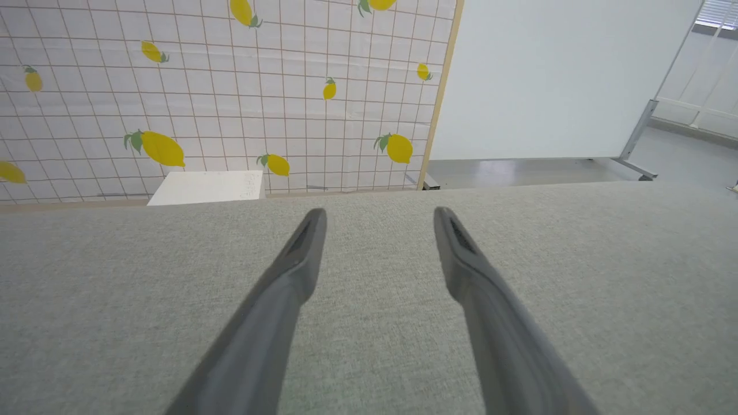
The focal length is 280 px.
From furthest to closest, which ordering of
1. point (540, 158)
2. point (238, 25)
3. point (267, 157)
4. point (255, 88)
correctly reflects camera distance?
point (540, 158)
point (267, 157)
point (255, 88)
point (238, 25)

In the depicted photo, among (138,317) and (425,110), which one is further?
(425,110)

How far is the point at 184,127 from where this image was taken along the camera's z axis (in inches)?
25.61

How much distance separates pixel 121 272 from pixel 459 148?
107.7cm

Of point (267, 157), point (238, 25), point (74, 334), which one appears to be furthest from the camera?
point (267, 157)

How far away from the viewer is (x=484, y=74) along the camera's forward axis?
0.958m

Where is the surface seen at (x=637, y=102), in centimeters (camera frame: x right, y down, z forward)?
(121.9, -42.3, 121.8)

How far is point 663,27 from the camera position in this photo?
1043mm

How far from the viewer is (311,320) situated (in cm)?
15.8

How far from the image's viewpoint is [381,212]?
0.864 feet

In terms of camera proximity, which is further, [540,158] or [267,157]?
[540,158]

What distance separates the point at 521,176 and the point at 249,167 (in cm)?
105.9

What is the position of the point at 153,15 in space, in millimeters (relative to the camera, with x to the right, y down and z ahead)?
(-411, -350, 526)

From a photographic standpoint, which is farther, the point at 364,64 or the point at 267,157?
the point at 267,157

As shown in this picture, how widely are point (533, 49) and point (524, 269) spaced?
1.040 metres

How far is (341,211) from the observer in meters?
0.260

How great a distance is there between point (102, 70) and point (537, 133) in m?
1.383

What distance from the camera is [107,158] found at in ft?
2.110

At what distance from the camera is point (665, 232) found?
10.92 inches

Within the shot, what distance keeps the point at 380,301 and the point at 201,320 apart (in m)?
0.102

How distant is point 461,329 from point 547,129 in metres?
1.271

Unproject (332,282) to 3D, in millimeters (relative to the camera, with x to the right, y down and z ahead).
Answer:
(-22, 55, 181)

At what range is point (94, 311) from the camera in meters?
0.155
